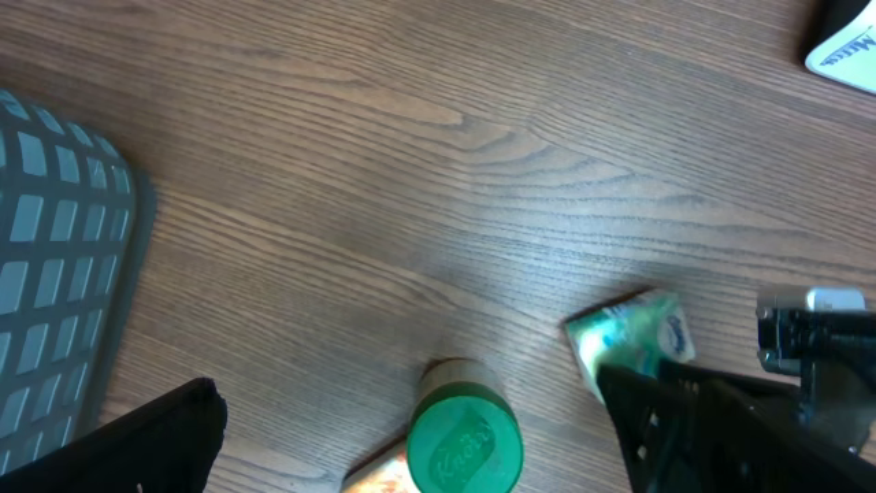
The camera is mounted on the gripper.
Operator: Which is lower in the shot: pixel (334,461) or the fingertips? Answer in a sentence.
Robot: Pixel (334,461) is lower in the shot.
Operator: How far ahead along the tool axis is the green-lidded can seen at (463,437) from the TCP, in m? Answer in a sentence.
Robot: The green-lidded can seen at (463,437) lies ahead of the gripper tips, along the gripper axis, by 0.102 m.
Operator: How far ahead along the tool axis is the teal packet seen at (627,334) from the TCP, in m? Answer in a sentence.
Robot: The teal packet seen at (627,334) lies ahead of the gripper tips, along the gripper axis, by 0.171 m.
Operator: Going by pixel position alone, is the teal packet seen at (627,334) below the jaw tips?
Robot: No.
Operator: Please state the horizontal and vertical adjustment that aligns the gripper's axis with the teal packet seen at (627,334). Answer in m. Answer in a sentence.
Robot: The alignment correction needed for the teal packet seen at (627,334) in the gripper frame is 0.127 m right and 0.111 m down.
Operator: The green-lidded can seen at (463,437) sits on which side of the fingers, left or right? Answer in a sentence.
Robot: To line up with the green-lidded can seen at (463,437), the gripper must shift right.
